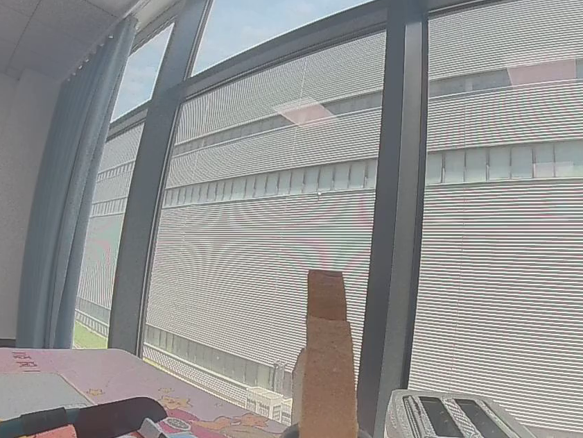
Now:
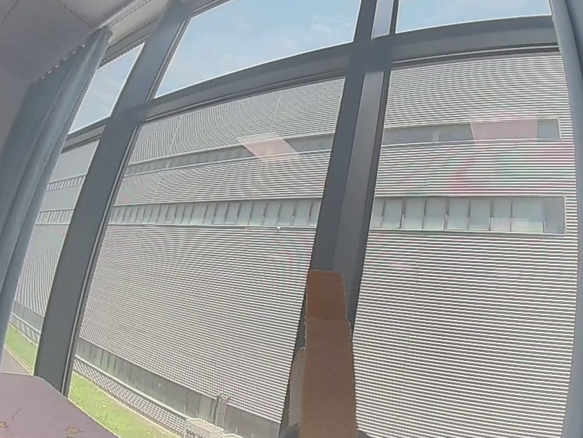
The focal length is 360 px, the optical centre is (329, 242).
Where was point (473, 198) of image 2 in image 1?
[515, 146]
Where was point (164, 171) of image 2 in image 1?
[209, 149]
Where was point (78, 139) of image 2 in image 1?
[121, 127]
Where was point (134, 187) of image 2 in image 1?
[182, 167]
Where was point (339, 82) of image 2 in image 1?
[370, 39]
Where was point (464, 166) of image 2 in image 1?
[503, 113]
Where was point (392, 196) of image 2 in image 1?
[432, 151]
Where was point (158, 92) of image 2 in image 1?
[194, 70]
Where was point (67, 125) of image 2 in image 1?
[107, 116]
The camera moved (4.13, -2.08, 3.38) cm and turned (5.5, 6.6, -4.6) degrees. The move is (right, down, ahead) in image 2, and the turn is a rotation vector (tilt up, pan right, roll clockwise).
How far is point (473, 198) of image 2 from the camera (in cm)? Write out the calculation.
Same point in image 1: (515, 146)
Lens distortion: too large to triangulate
Depth by eye: about 87.9 cm
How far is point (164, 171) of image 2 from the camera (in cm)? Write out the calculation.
Same point in image 1: (209, 149)
Lens distortion: too large to triangulate
Depth by eye: about 155.1 cm
